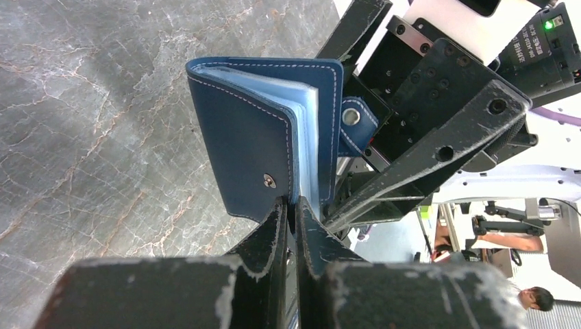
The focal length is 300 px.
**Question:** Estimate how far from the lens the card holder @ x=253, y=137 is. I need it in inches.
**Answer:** Looks like 5.3 in.

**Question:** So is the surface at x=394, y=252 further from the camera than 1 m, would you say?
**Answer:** No

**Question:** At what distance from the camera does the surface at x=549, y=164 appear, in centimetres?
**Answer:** Its depth is about 34.7 cm.

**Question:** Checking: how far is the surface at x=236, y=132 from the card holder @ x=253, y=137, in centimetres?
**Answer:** I get 1.1 cm.

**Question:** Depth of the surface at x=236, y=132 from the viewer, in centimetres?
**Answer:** 14.0 cm, roughly.

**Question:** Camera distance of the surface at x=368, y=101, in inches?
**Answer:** 7.3 in, roughly.

